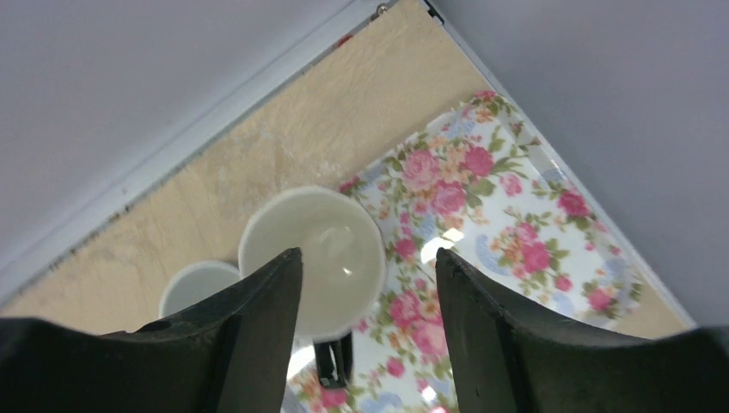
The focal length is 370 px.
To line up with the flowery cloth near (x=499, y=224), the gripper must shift right.
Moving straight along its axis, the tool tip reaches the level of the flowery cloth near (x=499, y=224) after 0.123 metres.
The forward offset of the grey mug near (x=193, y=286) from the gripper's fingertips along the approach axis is 0.046 metres.
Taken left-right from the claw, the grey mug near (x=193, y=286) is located 0.112 metres to the left.
